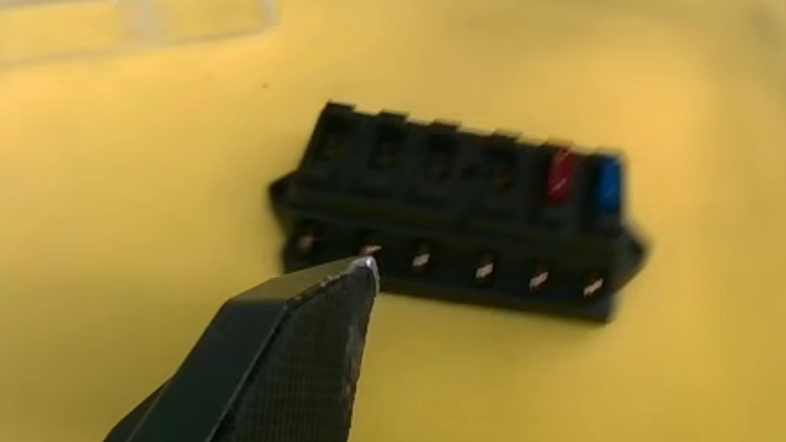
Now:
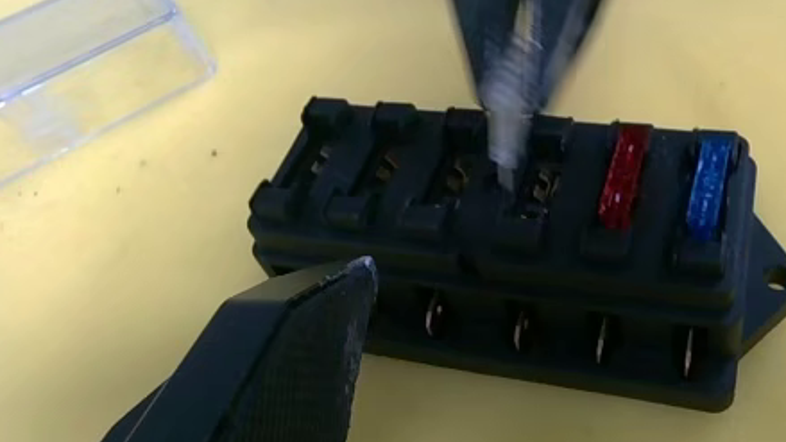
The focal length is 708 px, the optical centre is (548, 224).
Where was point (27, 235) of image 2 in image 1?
[102, 99]
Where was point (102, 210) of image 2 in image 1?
[168, 100]
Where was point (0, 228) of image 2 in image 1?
[80, 87]
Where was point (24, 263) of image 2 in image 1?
[97, 119]
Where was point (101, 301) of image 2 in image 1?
[158, 164]
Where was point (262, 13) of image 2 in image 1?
out of view
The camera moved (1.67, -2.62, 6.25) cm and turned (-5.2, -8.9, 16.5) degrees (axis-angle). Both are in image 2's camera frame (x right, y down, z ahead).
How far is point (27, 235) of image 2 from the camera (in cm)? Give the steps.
Match in image 1: (102, 99)
Lens distortion: too large to triangulate
Depth by eye ~ 17.4 cm
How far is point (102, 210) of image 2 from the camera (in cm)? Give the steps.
Match in image 1: (168, 100)
Lens distortion: small
Without the rotation = (168, 100) rotated by (5.2, 8.9, -16.5) degrees = (268, 137)
Shift in x = 268 - 102 = 166 px
Pixels from centre = 268 - 548 = -280 px
Depth = (focal length * move right - pixels from centre * move ahead) / shift = (708 * 1.67 - (-280) * 6.25) / 166 = (1182.36 - (-1750)) / 166 = 2932.36 / 166 = 17.7 cm
